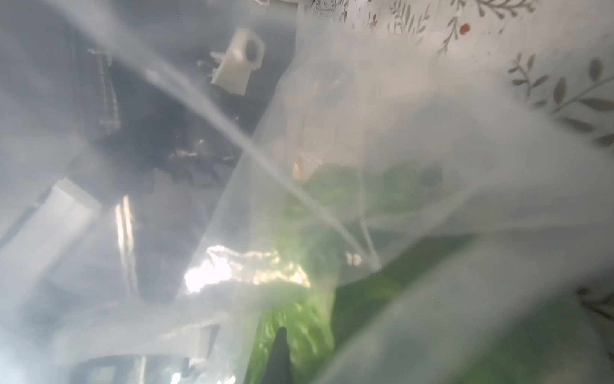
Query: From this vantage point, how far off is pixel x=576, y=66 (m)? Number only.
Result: 0.090
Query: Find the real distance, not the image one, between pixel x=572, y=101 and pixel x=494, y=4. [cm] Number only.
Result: 5.8
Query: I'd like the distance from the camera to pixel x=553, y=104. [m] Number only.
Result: 0.096
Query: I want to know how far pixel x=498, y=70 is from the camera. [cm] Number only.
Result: 11.6
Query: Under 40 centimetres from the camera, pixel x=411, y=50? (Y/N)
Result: Y
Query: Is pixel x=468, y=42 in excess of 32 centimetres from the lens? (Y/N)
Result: N
